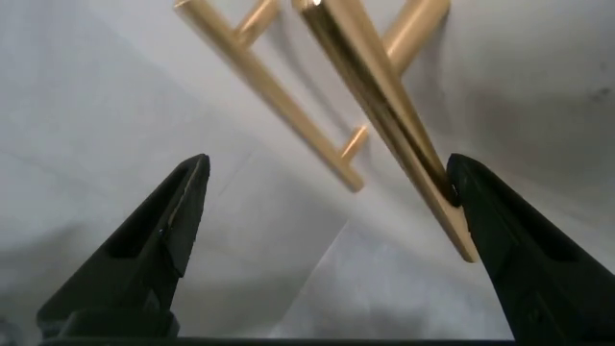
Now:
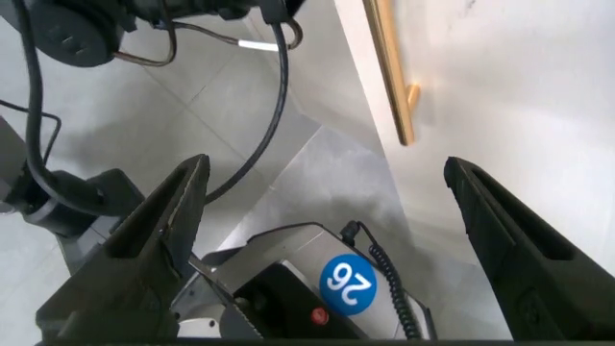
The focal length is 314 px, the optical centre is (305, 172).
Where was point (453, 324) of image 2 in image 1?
out of view
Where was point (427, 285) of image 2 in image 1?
out of view
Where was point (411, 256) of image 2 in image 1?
out of view
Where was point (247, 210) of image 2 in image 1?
[276, 322]
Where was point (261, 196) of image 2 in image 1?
[292, 301]
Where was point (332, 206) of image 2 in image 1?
[372, 318]
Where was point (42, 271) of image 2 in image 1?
out of view
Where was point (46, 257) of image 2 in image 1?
out of view
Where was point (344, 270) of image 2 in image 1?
out of view
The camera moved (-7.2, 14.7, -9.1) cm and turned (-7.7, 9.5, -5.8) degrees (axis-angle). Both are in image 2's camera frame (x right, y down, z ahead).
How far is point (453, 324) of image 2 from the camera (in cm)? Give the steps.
In image 1: out of view, so can't triangulate
Estimated depth: about 63.6 cm
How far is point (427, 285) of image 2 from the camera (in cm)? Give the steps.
In image 1: out of view, so can't triangulate
Estimated depth: about 68.1 cm
